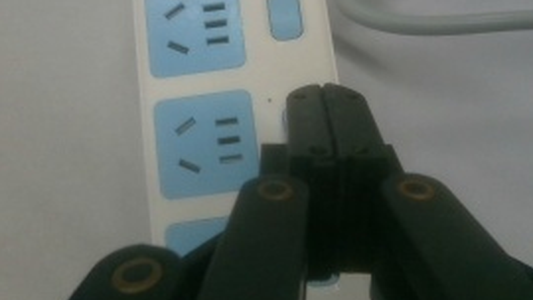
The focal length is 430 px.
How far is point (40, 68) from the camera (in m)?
0.183
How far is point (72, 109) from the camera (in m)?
0.179
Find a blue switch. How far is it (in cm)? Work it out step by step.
Pixel: (287, 14)
Edge pixels: (268, 18), (301, 13)
Apparent size = sqrt((301 - 268)**2 + (18 - 13)**2) = 33 px
True size ~ 1.2 cm
Distance = focal length * true size / apparent size = 430 * 1.2 / 33 = 15.6 cm
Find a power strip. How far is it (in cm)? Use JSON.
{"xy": [196, 81], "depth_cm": 15.0}
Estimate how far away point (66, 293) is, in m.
0.167
